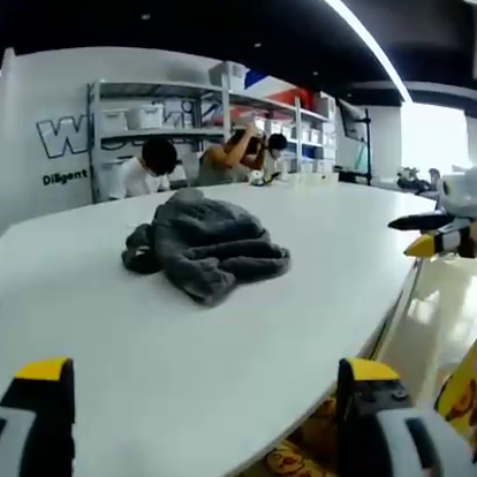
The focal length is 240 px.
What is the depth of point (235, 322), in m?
0.256
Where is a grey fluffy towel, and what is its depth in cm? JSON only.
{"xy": [209, 245], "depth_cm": 34.5}
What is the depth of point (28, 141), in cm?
209.2
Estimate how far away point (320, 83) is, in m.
4.626
